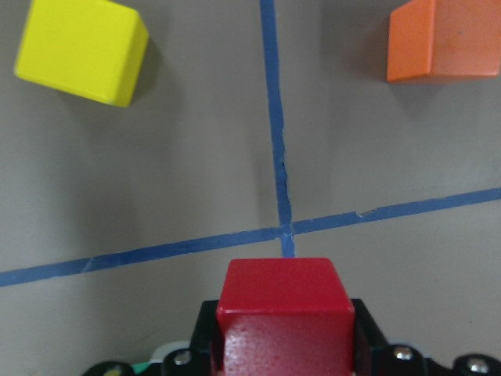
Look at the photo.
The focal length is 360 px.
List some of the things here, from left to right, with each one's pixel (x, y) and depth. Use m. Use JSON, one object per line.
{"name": "yellow cube", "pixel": [93, 49], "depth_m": 0.175}
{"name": "orange cube", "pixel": [430, 41], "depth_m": 0.189}

